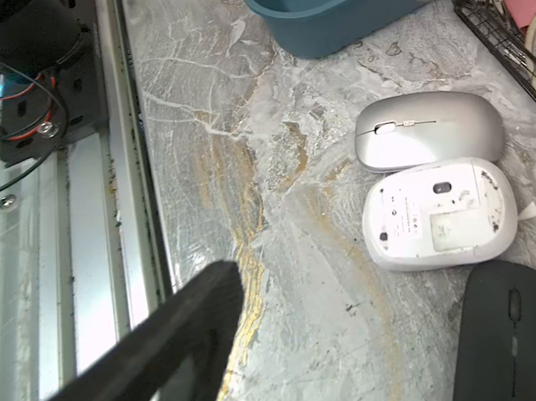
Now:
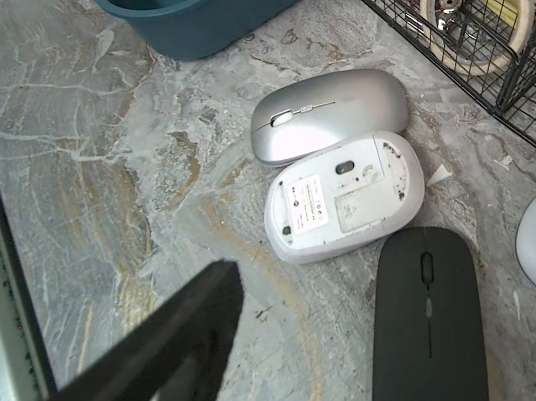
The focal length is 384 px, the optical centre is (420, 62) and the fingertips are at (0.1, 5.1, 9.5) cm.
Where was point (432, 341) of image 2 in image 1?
[516, 381]
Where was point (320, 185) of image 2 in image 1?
[418, 200]
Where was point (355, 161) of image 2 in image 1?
[453, 184]
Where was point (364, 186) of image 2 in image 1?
[459, 210]
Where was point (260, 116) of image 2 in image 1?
[365, 121]
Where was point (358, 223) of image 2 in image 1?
[451, 245]
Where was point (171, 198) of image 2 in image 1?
[282, 182]
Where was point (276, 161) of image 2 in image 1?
[377, 167]
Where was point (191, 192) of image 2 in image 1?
[298, 180]
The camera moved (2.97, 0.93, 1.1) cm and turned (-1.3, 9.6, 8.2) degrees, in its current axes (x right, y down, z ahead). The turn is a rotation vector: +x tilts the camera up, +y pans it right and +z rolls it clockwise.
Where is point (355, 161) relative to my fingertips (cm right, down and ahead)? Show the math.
Same point in image 1: (453, 184)
Lens distortion: small
Without the rotation = (453, 184) rotated by (1.3, -9.6, -8.2) degrees = (405, 173)
Disparity in x = 405 - 355 = 50 px
Pixels from centre = 405 - 420 = -15 px
Depth = (focal length * move right - pixels from centre * move ahead) / disparity = (384 * 2.97 - (-15) * 1.1) / 50 = (1140.48 - (-16.5)) / 50 = 1156.98 / 50 = 23.1 cm
Right of the camera: about -3.9 cm
Down from the camera: about 5.6 cm
From the fingertips = (right, down, depth) - fingertips = (-3.9, 5.6, 23.1) - (0.1, 5.1, 9.5) = (-4.0, 0.5, 13.6) cm
Would the fingertips close on that exact spot? no
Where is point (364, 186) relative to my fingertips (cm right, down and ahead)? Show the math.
Same point in image 1: (459, 210)
Lens distortion: small
Without the rotation = (459, 210) rotated by (1.3, -9.6, -8.2) degrees = (414, 197)
Disparity in x = 414 - 364 = 50 px
Pixels from centre = 414 - 420 = -6 px
Depth = (focal length * move right - pixels from centre * move ahead) / disparity = (384 * 2.97 - (-6) * 1.1) / 50 = (1140.48 - (-6.6)) / 50 = 1147.08 / 50 = 22.9 cm
Right of the camera: about -3.3 cm
Down from the camera: about 6.9 cm
From the fingertips = (right, down, depth) - fingertips = (-3.3, 6.9, 22.9) - (0.1, 5.1, 9.5) = (-3.4, 1.8, 13.4) cm
Would the fingertips close on that exact spot? no
